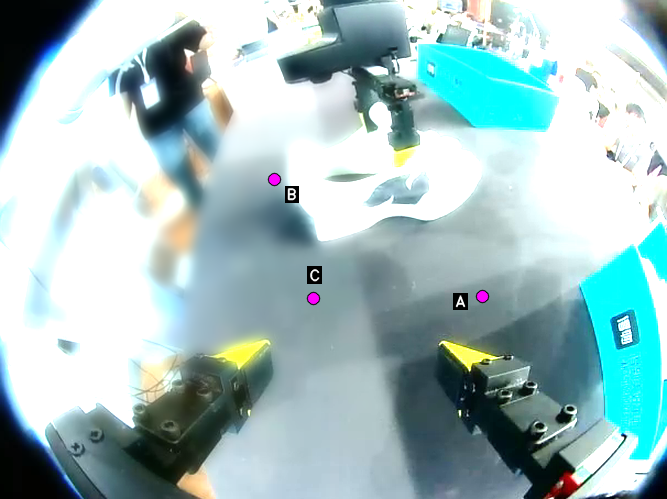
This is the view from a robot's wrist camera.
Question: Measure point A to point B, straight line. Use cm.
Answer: 40.1

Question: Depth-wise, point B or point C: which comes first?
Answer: point C

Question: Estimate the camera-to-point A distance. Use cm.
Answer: 24.9

